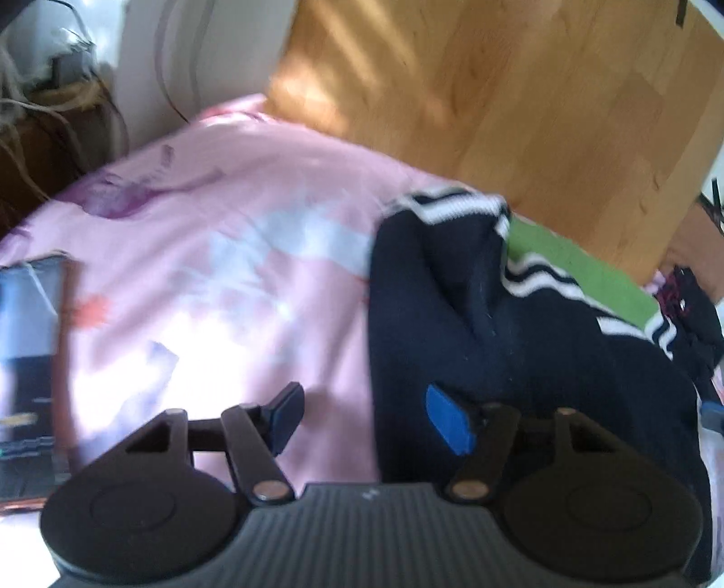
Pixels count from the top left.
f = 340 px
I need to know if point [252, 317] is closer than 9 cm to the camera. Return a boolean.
false
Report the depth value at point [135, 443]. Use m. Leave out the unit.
0.069
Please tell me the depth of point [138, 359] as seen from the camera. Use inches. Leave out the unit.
5.1
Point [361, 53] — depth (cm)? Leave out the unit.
36.5
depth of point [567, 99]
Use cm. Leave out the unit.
35.2
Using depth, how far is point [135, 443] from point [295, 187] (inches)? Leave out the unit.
10.6
